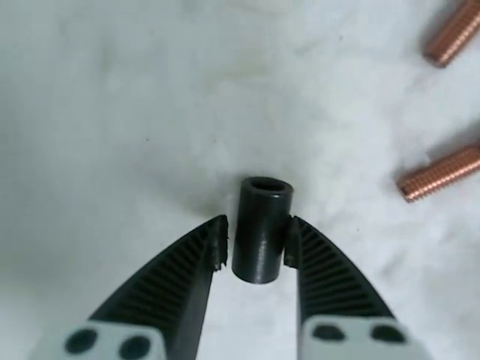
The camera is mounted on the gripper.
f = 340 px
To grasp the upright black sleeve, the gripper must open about 19 mm.
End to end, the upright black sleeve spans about 40 mm.
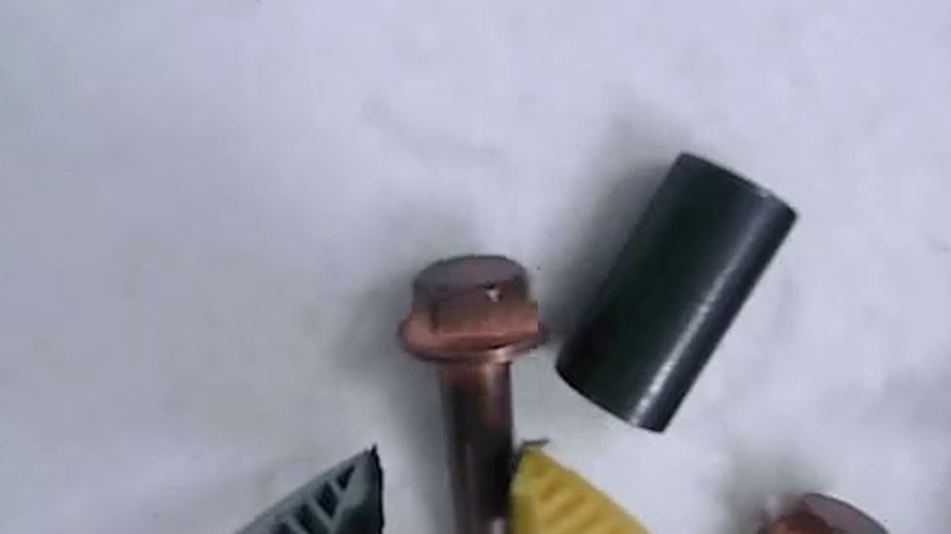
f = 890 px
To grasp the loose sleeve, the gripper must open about 20 mm.
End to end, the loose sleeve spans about 39 mm.
